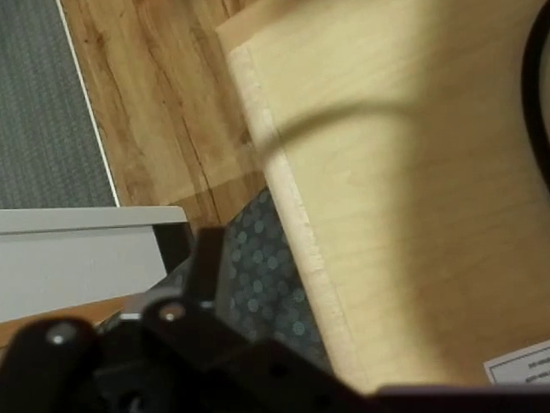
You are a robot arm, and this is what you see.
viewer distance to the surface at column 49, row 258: 40.0 inches
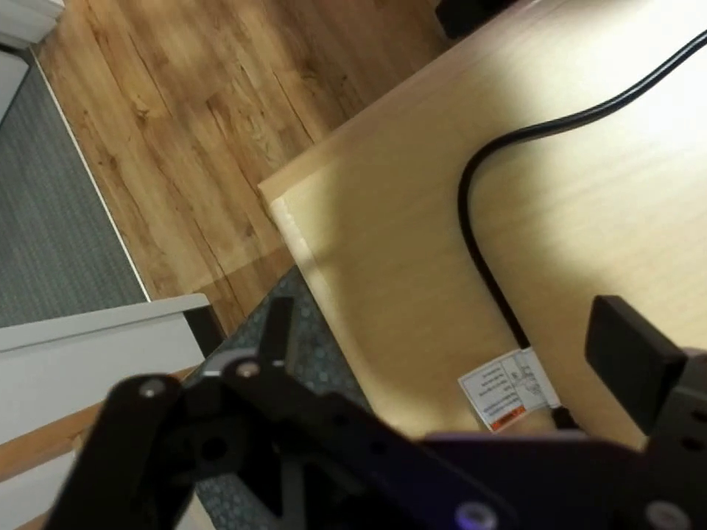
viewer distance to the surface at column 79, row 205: 60.5 inches
